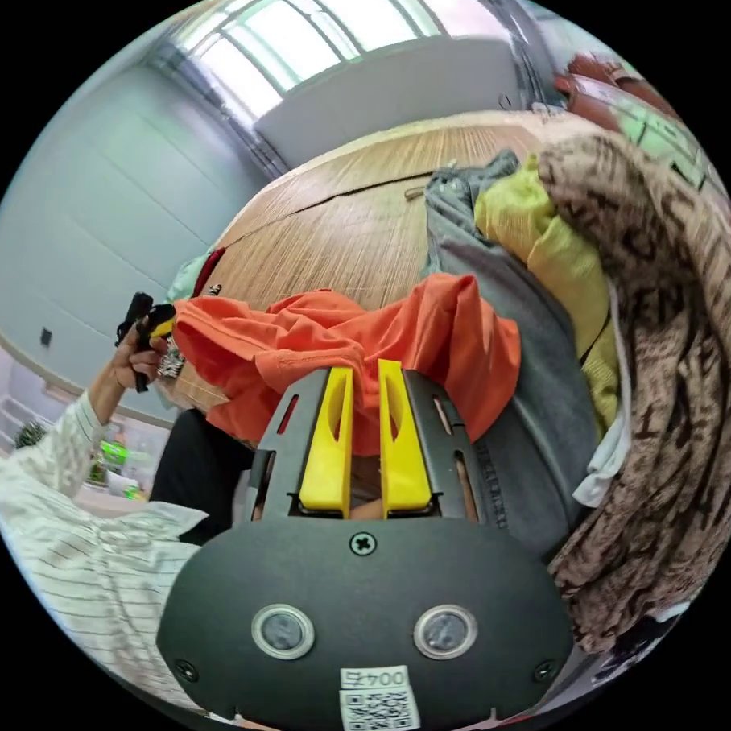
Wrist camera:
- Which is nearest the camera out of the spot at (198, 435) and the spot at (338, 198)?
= spot at (198, 435)
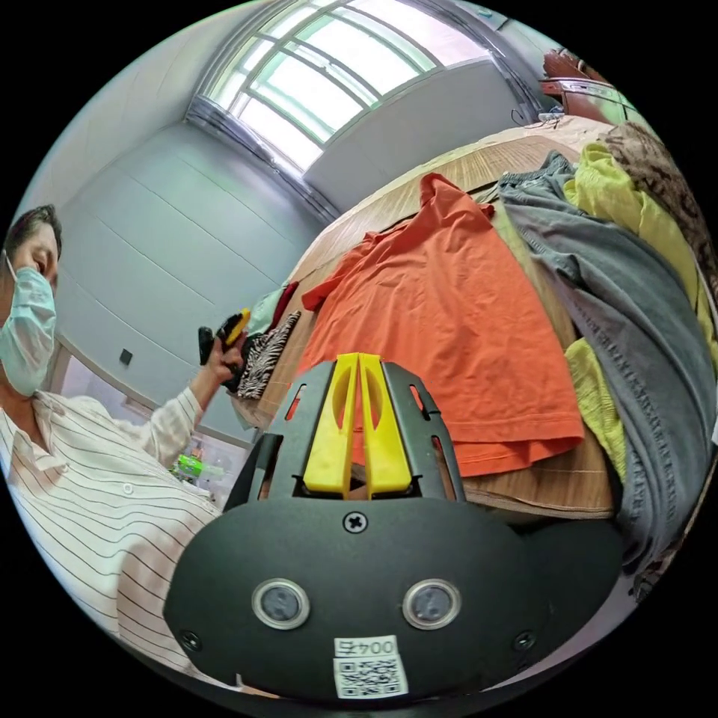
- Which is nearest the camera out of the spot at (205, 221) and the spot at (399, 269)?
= spot at (399, 269)
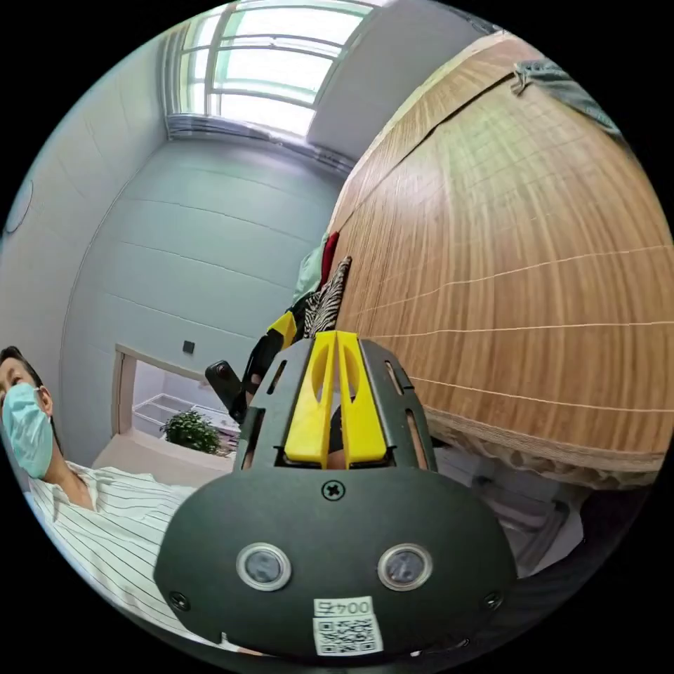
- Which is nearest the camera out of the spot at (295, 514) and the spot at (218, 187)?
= spot at (295, 514)
